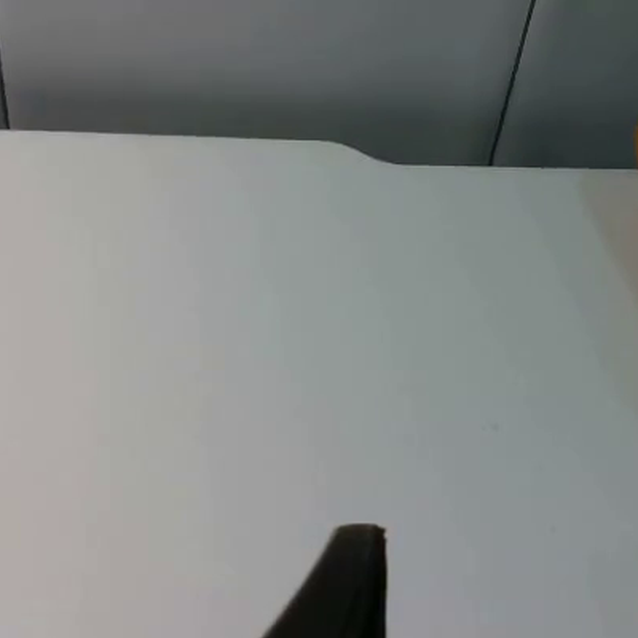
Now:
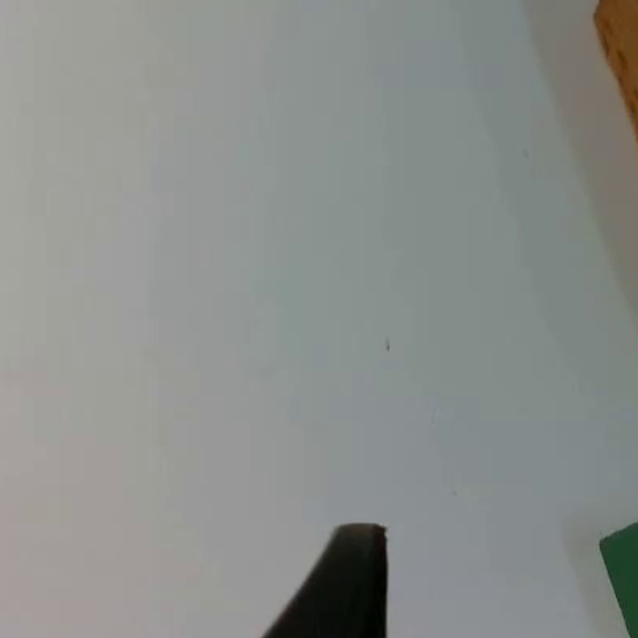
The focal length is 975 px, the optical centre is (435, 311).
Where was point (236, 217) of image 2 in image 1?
[378, 347]
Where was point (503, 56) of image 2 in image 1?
[575, 239]
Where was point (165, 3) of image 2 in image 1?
[324, 219]
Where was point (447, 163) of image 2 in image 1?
[535, 309]
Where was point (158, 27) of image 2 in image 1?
[320, 234]
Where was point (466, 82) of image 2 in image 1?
[547, 257]
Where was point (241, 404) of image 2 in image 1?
[385, 465]
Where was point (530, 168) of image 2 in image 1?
[601, 311]
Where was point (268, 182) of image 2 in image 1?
[400, 324]
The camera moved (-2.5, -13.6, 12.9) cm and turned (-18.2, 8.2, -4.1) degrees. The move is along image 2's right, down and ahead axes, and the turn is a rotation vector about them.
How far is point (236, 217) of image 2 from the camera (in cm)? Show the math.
Match in image 1: (378, 347)
Lens distortion: small
Without the rotation = (378, 347) rotated by (18.2, -8.2, 4.1) degrees = (238, 17)
Shift in y = 17 − 217 = -200 px
Pixels from centre = 17 − 311 = -294 px
Depth = (focal length × move down − pixels from centre × move ahead) / shift = (975 × (-13.6) − (-294) × 12.9) / (-200) = (-13260 − (-3792.6)) / (-200) = -9467.4 / (-200) = 47.3 cm
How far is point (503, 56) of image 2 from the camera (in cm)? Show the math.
Match in image 1: (575, 239)
Lens distortion: small
Without the rotation = (575, 239) rotated by (18.2, -8.2, 4.1) degrees = (455, -83)
Shift in y = -83 − 56 = -139 px
Pixels from centre = -83 − 311 = -394 px
Depth = (focal length × move down − pixels from centre × move ahead) / shift = (975 × (-13.6) − (-394) × 12.9) / (-139) = (-13260 − (-5082.6)) / (-139) = -8177.4 / (-139) = 58.8 cm
